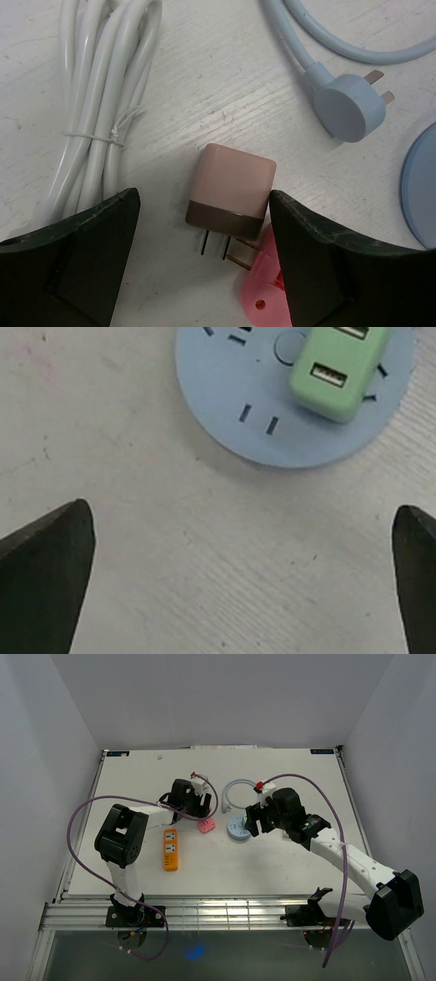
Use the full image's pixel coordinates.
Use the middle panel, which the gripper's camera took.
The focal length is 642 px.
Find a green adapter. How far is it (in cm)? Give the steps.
Location: (341, 358)
Edge pixels: (305, 339), (372, 371)
Size in pixels = sqrt((372 - 305)^2 + (371 - 339)^2) = 74 px
True size: about 2.5 cm
Distance = focal length * true size / size in pixels = 642 * 2.5 / 74 = 21.7 cm
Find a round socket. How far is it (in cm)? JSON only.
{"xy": [237, 381], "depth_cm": 27.1}
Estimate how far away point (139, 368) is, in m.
0.31
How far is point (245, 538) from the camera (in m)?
0.30
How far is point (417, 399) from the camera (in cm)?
29.0
